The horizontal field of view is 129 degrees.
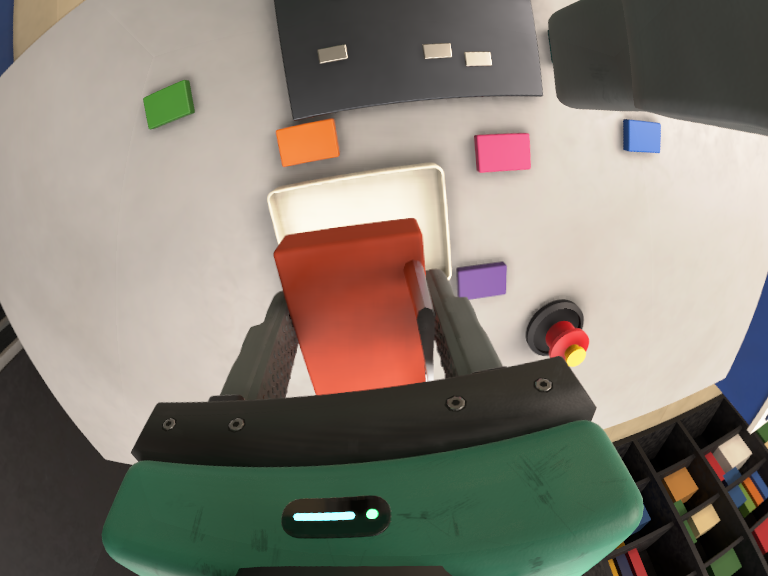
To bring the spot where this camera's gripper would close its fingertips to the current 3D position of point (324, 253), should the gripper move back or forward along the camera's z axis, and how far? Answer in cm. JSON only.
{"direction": "back", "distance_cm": 3.3}

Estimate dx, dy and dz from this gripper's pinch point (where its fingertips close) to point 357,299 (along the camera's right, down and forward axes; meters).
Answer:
(0.001, 0.000, -0.023)

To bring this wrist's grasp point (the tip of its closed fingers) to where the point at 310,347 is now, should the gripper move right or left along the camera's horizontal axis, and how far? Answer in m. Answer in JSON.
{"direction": "left", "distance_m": 0.022}

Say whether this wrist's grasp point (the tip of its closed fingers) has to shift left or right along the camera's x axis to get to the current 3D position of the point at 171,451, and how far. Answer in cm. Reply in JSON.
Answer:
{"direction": "left", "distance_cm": 3.8}

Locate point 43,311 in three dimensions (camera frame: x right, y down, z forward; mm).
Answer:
(-634, 44, 409)

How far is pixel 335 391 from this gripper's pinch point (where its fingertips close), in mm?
49

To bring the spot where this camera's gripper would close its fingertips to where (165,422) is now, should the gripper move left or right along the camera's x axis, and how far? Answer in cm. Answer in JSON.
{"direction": "left", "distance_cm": 4.5}

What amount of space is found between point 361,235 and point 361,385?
2.98 inches

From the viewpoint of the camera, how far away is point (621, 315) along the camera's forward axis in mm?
439

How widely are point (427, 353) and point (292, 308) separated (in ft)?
0.209

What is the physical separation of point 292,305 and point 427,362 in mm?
64

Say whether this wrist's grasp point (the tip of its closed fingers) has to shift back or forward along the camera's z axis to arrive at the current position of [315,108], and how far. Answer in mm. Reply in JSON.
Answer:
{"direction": "forward", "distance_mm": 133}

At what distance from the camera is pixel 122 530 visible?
0.138ft

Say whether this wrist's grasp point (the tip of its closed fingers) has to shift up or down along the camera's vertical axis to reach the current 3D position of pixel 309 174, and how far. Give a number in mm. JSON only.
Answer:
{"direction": "up", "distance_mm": 124}

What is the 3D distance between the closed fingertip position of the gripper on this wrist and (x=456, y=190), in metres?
0.236

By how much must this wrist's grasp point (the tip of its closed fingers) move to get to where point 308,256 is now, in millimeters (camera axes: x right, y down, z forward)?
(-18, -17, -33)

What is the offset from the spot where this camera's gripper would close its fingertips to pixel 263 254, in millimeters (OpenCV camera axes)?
(-129, -44, 216)

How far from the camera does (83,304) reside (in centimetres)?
40.5

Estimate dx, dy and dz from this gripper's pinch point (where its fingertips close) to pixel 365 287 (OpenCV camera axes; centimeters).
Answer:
(0.4, -0.5, -2.6)

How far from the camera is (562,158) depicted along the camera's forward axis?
13.17 inches
